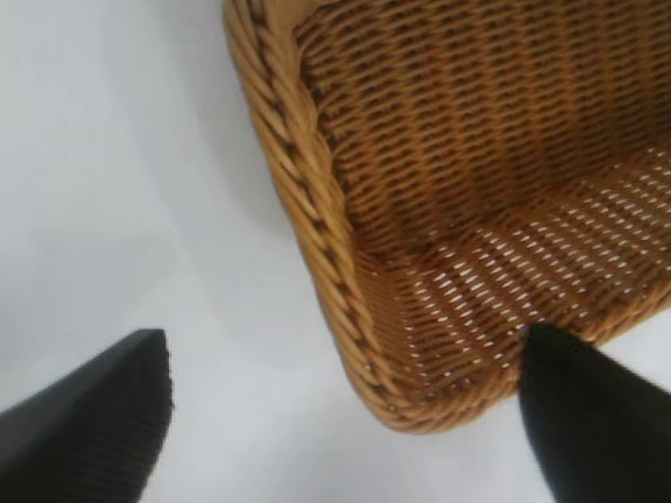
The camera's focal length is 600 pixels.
Prompt: Is the distance from the camera to the point at (115, 383) smaller than the distance from the camera to the point at (27, 381)?
Response: Yep

Prompt: What's the camera's distance to the point at (531, 2)? Round it.
Response: ~27 cm

Prompt: What's the spatial distance between the point at (506, 51) and the point at (297, 481)? Round it.
Response: ~25 cm

Prompt: Let me know the depth of the point at (599, 334). Round it.
Response: ~25 cm

Prompt: Judging from the image, how far is the point at (531, 2) from the point at (298, 281)? Round it.
Response: ~17 cm

Prompt: Depth of the point at (506, 51) from the viewer? Round it.
Response: ~27 cm

Prompt: Between the point at (599, 334) and the point at (115, 383), how far is it? Round it.
Response: ~21 cm

Prompt: depth of the point at (298, 281)
Round it.
Response: ~30 cm

